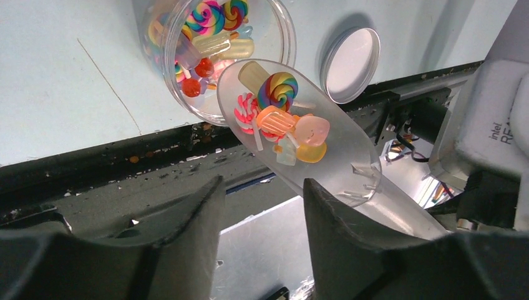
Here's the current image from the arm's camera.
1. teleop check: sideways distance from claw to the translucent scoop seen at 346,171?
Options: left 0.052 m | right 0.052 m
right 0.052 m
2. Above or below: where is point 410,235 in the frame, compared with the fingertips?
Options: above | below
below
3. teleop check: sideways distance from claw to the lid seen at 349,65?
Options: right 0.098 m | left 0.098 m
right 0.098 m
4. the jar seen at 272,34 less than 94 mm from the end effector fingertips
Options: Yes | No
No
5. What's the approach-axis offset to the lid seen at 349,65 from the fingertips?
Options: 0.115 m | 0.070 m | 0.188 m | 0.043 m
0.188 m
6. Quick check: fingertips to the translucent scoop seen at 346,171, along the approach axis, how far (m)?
0.015 m.
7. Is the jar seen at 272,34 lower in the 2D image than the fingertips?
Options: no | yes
no
